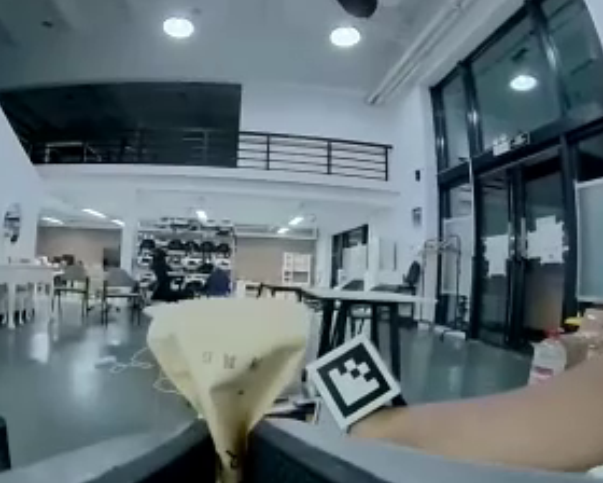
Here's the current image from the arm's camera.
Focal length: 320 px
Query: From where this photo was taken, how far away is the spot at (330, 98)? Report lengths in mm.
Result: 6945 millimetres.
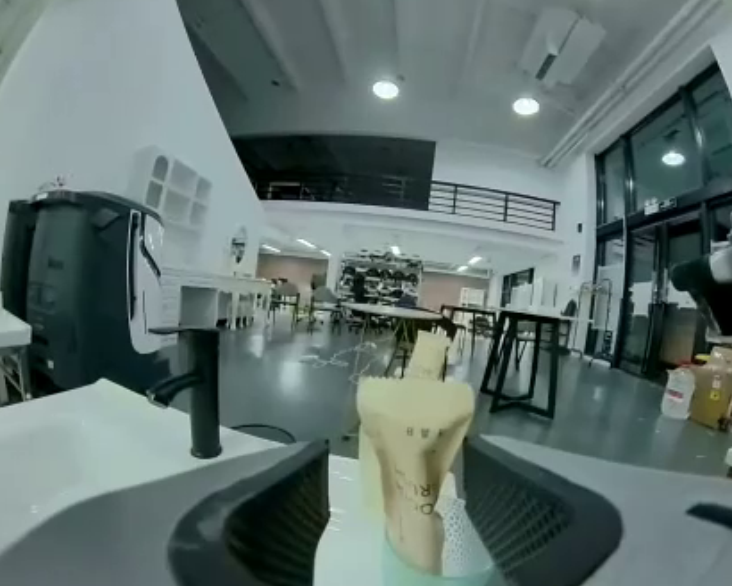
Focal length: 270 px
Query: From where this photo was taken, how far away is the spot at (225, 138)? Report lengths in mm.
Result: 3433 millimetres.
